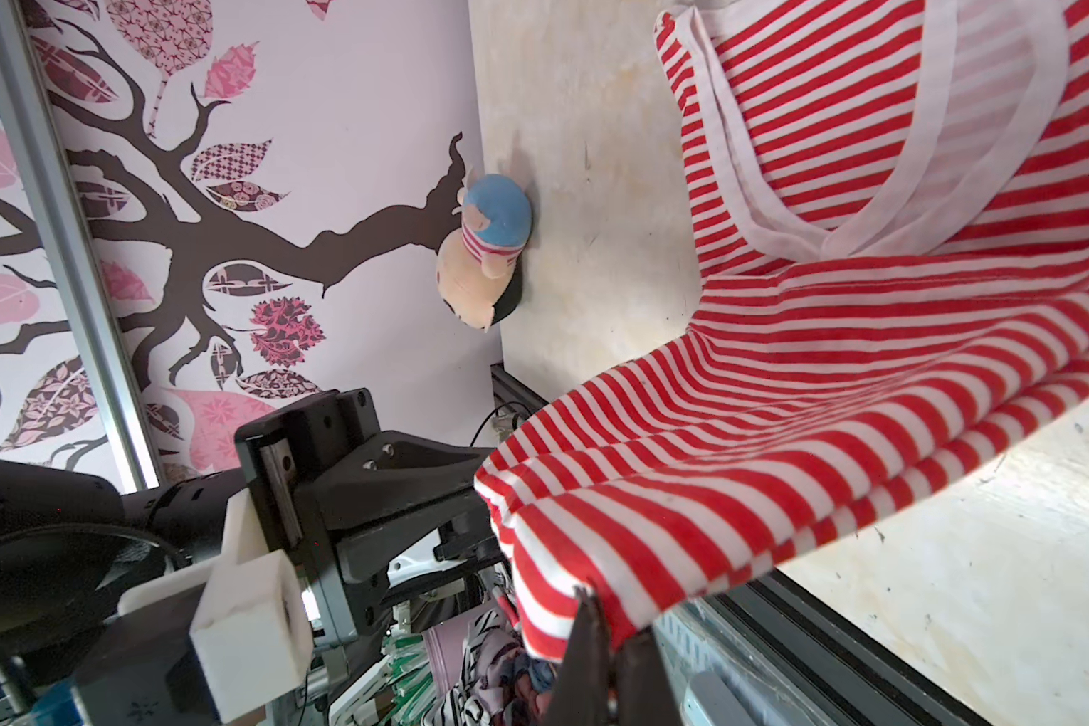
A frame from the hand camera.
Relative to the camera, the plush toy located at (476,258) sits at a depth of 54 centimeters.
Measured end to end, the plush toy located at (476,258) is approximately 16 centimeters.
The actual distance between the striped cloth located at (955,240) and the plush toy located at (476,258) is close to 46 centimeters.
